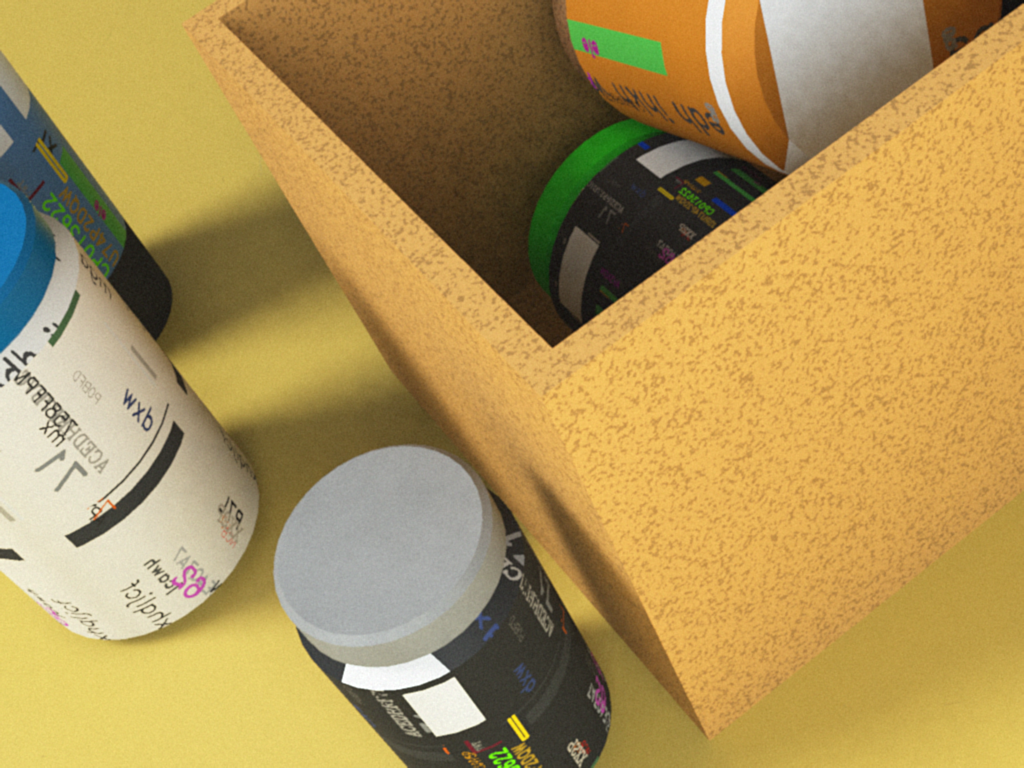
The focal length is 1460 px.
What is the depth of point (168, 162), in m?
0.685
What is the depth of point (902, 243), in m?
0.338
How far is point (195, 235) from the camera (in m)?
0.645
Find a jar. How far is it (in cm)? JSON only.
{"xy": [439, 617], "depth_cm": 34.7}
